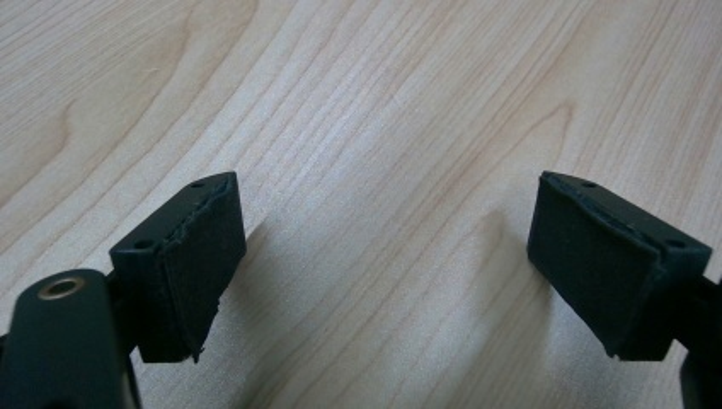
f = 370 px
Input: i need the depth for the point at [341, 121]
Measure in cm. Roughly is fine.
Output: 12
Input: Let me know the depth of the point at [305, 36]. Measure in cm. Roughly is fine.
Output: 14
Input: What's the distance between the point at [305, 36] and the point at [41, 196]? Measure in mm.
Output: 99
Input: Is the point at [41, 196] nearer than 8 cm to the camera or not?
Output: No.
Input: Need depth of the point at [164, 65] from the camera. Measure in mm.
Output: 130
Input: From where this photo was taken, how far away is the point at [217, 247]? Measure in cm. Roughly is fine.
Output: 8
